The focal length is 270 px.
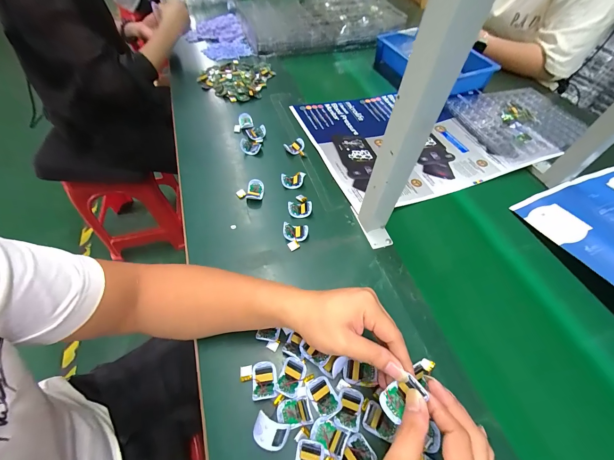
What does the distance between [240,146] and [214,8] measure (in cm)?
91.3

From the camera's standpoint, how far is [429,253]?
0.57 metres

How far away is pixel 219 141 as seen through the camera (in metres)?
0.65

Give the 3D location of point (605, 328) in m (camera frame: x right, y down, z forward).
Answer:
(0.504, 0.167, 0.460)

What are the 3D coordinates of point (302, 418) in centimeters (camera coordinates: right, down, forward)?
(-0.5, 22.2, 32.0)

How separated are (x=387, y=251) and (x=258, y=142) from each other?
0.37m

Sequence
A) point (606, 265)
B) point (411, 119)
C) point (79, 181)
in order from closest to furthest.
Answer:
point (411, 119) < point (606, 265) < point (79, 181)

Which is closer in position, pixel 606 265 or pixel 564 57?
pixel 606 265

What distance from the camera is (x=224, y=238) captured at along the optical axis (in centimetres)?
48.3

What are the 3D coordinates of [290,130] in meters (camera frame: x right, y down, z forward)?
(-0.040, -0.238, 0.650)

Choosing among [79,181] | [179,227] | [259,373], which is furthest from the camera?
[179,227]

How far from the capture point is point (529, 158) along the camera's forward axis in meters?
0.60

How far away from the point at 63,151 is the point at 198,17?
736 millimetres

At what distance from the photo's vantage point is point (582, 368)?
0.47 metres

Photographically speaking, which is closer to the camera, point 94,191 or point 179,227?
point 94,191

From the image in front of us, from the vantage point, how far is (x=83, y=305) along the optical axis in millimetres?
285

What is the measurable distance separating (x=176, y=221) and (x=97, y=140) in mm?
489

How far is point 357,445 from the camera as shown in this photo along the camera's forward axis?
12.03 inches

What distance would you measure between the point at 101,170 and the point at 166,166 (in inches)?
8.05

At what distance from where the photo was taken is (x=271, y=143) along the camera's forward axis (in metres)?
0.63

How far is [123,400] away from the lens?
44.1 centimetres

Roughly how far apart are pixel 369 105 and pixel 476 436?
0.72m
